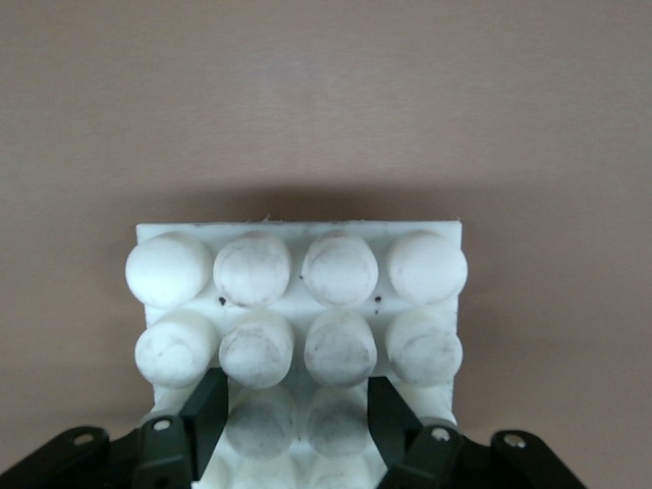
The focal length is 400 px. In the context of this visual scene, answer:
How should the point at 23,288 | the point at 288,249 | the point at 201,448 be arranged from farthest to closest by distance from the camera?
the point at 23,288 → the point at 288,249 → the point at 201,448

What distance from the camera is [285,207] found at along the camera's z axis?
0.160 metres

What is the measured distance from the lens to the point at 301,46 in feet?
0.489

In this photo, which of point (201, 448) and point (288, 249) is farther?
point (288, 249)

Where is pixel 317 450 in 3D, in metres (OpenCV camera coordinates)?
(-0.004, 0.074, 0.141)

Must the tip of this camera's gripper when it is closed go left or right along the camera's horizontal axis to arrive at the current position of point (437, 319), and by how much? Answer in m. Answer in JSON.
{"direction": "right", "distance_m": 0.049}

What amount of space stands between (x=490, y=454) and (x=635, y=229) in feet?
0.397

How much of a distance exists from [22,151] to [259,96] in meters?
0.098

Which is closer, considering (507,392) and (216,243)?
(216,243)

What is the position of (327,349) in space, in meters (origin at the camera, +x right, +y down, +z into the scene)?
(0.000, 0.035, 0.133)

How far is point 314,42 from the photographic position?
14.9cm

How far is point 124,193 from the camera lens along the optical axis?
15.9 cm

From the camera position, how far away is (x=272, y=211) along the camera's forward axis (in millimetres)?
160

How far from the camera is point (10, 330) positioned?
0.170 meters

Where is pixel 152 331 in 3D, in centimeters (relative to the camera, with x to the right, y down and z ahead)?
(-6.1, 2.9, 13.5)

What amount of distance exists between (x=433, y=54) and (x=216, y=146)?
3.58 inches

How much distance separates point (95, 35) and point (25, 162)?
0.189ft

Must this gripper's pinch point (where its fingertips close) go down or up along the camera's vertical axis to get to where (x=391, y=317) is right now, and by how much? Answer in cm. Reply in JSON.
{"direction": "up", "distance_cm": 3.3}

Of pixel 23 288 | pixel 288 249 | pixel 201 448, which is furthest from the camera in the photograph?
pixel 23 288

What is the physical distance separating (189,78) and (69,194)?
0.068 meters

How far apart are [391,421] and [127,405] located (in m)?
0.125

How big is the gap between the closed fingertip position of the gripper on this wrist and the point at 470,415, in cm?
7.7

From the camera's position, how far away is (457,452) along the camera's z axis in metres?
0.102

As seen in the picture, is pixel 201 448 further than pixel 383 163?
No

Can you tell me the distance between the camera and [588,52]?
149mm

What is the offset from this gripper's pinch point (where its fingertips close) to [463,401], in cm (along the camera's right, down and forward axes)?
(7.1, 1.0, 1.1)

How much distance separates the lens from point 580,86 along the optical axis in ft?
0.497
